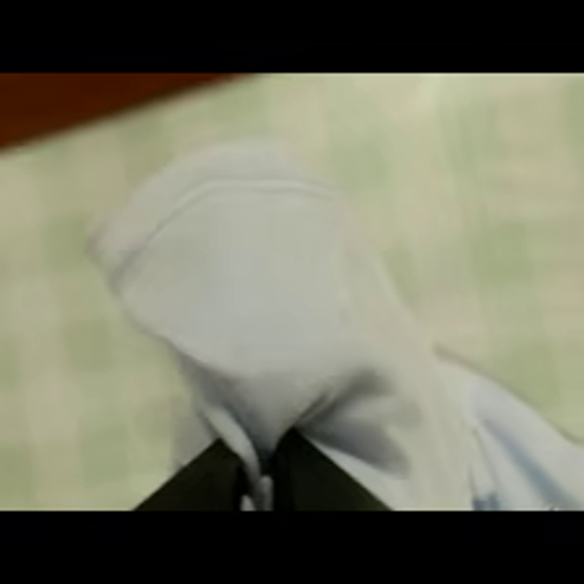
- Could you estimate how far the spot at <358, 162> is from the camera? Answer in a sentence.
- Looking through the camera, the spot at <358, 162> is about 47.1 centimeters away.
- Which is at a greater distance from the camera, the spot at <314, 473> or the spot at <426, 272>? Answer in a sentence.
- Depth comparison of the spot at <314, 473> and the spot at <426, 272>: the farther is the spot at <426, 272>.
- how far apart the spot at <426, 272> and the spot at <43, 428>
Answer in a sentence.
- The distance of the spot at <426, 272> from the spot at <43, 428> is about 32.7 centimeters.
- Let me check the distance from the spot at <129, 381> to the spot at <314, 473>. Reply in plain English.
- Straight-line distance, the spot at <129, 381> to the spot at <314, 473>: 34.2 centimeters.
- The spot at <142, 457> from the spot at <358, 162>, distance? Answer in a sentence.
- The direct distance between the spot at <142, 457> and the spot at <358, 162> works out to 28.7 centimeters.
